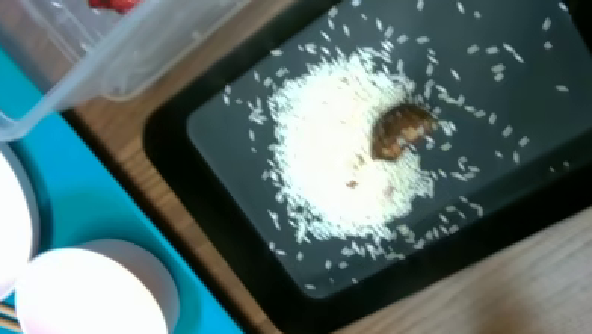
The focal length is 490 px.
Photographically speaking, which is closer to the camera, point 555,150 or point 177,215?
point 555,150

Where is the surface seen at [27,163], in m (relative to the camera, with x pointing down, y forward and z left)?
(-0.001, 0.401, 0.205)

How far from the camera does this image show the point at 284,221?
35.6 cm

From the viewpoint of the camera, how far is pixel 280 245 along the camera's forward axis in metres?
0.36

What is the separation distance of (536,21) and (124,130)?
0.29 metres

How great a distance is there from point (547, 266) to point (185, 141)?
0.27m

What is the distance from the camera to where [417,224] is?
330mm

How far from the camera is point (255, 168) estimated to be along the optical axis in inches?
13.79

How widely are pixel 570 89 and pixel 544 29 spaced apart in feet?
0.13

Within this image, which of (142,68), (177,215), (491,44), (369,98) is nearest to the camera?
(491,44)

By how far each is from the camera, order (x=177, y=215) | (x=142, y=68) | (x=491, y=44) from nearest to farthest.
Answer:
(x=491, y=44), (x=142, y=68), (x=177, y=215)

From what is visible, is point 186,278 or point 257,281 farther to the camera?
point 186,278

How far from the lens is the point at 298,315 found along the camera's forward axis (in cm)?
35.8

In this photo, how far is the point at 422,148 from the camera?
1.032 feet

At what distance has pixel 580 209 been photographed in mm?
271

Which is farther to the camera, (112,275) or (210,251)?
(210,251)

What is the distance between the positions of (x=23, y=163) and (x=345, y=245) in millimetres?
257

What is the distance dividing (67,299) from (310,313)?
0.18 meters

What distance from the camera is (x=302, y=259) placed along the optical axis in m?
0.36

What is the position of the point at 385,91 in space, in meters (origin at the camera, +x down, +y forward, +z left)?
(-0.048, 0.310, -0.058)

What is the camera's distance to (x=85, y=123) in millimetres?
380

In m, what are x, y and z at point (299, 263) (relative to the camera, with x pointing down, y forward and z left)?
(0.072, 0.363, -0.004)

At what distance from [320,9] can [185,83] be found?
0.349ft
